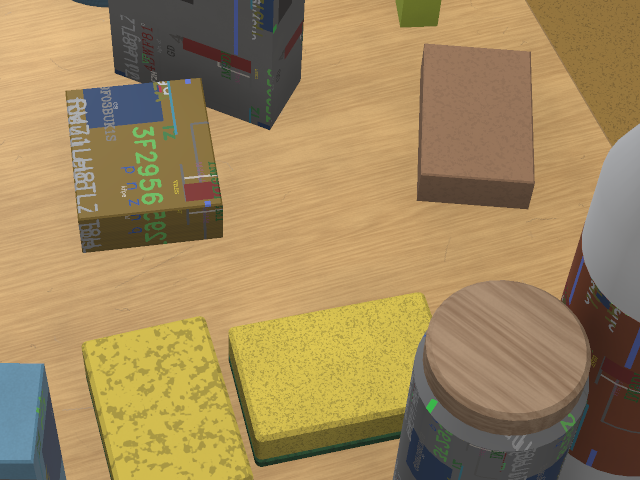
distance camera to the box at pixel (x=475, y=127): 0.780m
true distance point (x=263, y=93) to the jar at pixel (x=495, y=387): 0.282m
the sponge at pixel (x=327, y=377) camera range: 0.682m
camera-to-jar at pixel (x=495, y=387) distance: 0.548m
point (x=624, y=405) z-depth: 0.601m
